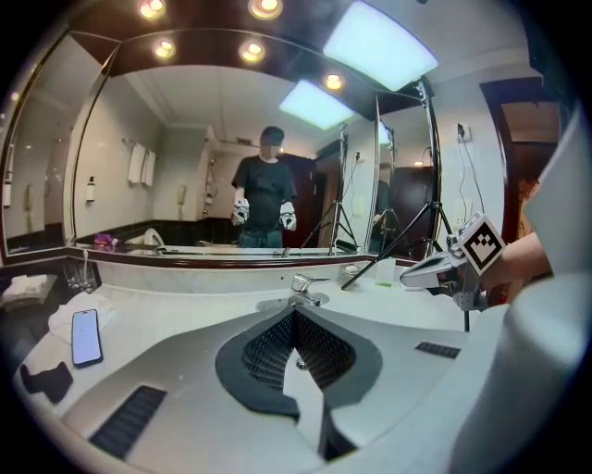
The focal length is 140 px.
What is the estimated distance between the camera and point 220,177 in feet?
5.651

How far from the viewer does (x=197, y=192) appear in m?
1.489

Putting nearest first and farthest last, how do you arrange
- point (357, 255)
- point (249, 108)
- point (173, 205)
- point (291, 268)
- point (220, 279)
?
point (220, 279) → point (291, 268) → point (357, 255) → point (249, 108) → point (173, 205)

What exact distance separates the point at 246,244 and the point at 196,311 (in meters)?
0.796

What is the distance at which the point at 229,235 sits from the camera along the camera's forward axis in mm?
1979

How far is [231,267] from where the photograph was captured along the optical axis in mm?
438

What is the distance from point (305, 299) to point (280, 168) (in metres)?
1.081

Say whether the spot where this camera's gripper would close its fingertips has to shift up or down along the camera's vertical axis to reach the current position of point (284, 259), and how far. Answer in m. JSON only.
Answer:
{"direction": "down", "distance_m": 0.038}

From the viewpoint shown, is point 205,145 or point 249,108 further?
point 205,145

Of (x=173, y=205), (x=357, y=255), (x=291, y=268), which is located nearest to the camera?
(x=291, y=268)

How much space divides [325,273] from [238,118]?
1.936 m

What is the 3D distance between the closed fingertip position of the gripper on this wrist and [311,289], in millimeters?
493

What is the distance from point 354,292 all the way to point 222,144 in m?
2.265

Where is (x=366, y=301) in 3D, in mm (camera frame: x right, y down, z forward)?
(292, 268, 498)

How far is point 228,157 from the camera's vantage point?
1721 millimetres

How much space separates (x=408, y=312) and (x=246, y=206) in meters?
1.002

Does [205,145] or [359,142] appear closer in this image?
[359,142]

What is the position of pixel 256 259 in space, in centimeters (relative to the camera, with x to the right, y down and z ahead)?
(-13.5, 8.7, 48.2)

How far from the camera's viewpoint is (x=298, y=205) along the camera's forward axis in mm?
1955

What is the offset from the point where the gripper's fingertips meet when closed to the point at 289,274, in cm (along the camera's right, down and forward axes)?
(-3.0, 9.9, 42.0)

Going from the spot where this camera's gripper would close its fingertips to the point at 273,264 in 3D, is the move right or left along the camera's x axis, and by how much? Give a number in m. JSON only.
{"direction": "left", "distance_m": 0.085}

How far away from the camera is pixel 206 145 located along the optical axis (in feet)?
4.691

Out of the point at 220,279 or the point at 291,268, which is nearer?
the point at 220,279

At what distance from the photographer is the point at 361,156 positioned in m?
1.058

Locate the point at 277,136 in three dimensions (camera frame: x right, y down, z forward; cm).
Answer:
(-14.3, -80.5, 99.4)

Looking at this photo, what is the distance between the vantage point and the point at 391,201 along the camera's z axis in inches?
33.52

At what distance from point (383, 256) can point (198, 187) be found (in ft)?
6.440
